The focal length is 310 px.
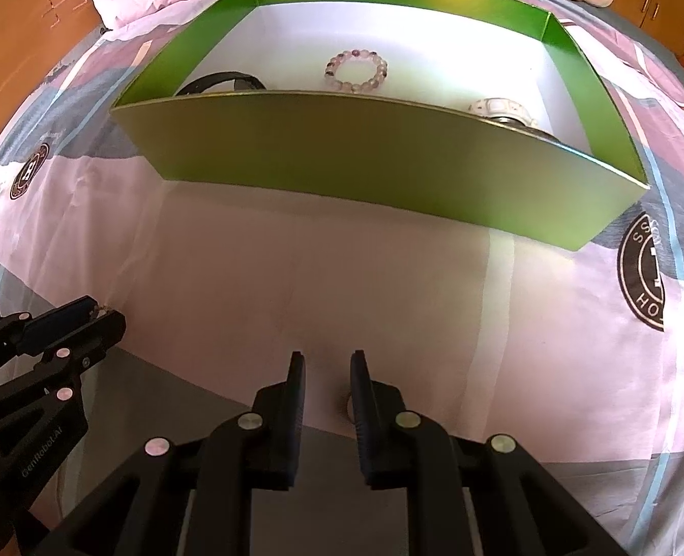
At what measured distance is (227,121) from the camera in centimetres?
12.3

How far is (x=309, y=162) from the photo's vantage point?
0.471 feet

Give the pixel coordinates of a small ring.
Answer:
[346, 404]

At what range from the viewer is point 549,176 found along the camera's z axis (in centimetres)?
10.7

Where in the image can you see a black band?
(220, 83)

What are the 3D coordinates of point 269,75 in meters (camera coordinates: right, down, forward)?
(-0.058, -0.168, 0.215)

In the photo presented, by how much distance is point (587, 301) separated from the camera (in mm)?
140

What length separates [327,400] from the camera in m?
0.134

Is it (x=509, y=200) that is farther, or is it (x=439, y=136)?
(x=509, y=200)

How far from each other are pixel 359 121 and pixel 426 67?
16.3 cm

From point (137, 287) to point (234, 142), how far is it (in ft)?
0.334

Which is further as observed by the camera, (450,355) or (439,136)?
(450,355)

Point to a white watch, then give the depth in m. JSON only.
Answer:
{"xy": [503, 112], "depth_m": 0.139}

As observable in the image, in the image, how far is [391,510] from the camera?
11.3 centimetres

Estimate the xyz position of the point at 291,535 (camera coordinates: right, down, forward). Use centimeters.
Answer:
(-2.3, 12.2, 11.0)

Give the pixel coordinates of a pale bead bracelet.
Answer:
[357,70]

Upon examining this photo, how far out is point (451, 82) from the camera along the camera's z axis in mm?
202

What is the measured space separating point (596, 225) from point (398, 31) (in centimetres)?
23.5

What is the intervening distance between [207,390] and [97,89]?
1.364 feet

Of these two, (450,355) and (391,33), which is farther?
(391,33)

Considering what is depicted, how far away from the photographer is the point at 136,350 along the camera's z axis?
14.4 cm
